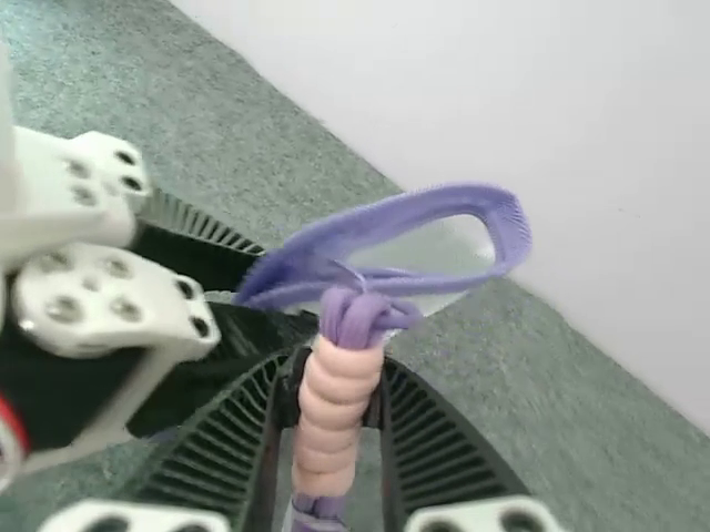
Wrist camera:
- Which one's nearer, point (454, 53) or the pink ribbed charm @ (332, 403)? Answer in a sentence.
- I'd say the pink ribbed charm @ (332, 403).
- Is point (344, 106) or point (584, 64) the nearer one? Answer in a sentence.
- Point (584, 64) is nearer.
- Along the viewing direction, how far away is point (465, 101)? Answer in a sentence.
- The depth is 44.8 centimeters.
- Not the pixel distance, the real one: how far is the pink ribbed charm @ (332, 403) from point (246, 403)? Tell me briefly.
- 1.9 centimeters or so.
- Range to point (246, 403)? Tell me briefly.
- 10.4 centimeters or so.
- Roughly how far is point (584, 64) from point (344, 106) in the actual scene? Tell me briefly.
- Roughly 22.5 centimeters in a straight line.
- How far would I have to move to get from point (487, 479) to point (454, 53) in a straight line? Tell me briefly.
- About 41.2 centimeters.
